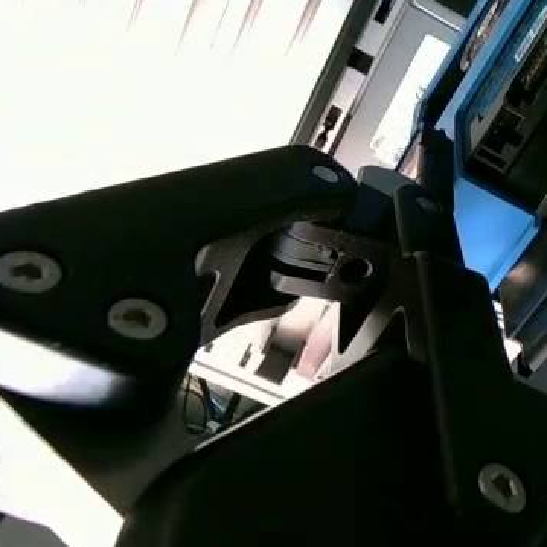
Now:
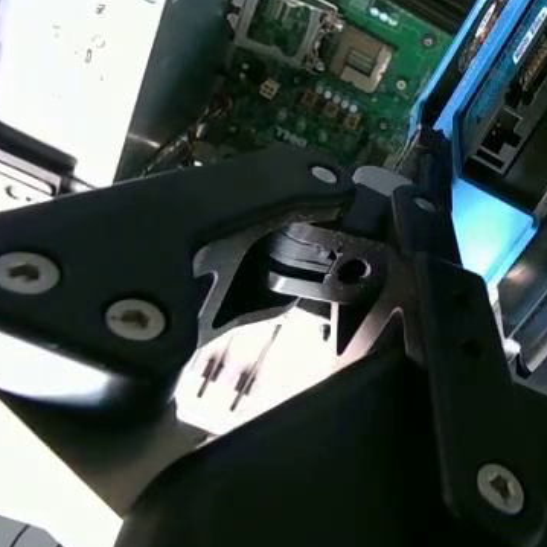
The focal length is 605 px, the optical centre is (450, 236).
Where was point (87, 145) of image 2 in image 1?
hidden
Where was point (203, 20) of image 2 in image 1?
hidden
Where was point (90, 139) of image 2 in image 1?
hidden
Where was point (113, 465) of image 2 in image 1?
on the gripper
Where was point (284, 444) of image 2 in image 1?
on the gripper
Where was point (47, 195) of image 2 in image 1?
hidden
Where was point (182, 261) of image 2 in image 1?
on the gripper
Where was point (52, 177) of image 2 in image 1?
hidden
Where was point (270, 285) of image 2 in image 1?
on the gripper
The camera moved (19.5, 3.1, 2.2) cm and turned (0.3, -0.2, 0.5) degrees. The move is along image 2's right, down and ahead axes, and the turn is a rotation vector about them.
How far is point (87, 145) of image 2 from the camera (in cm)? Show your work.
Same point in image 1: hidden, so can't triangulate
Depth by eye ≈ 34.7 cm
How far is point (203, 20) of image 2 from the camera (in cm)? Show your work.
Same point in image 1: hidden, so can't triangulate
Depth by eye ≈ 38.0 cm
